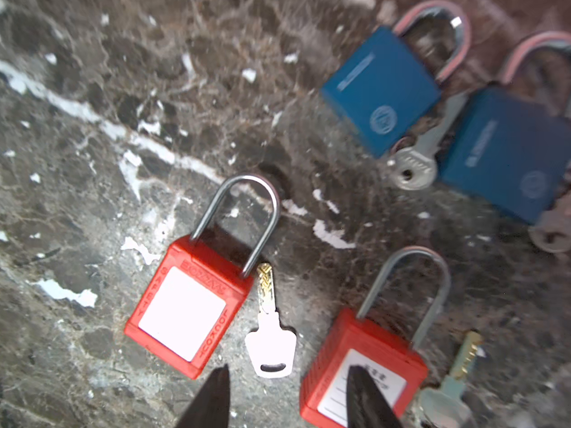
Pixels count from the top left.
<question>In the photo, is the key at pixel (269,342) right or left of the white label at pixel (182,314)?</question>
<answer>right</answer>
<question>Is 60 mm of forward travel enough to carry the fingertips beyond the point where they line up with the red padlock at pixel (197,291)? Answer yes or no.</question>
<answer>yes</answer>
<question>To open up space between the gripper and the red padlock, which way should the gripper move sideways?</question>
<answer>right</answer>
